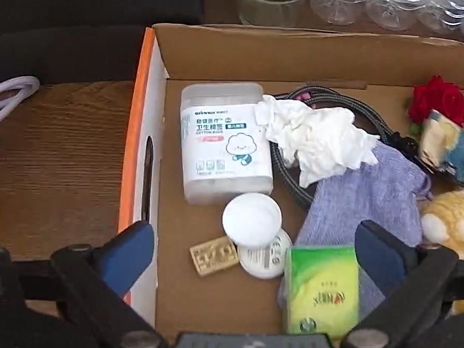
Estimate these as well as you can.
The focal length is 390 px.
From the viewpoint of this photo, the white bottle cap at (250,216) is 10.7 in away.
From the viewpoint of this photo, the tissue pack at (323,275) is 9.8 in away.
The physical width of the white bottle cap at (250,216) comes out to 1.6 in.
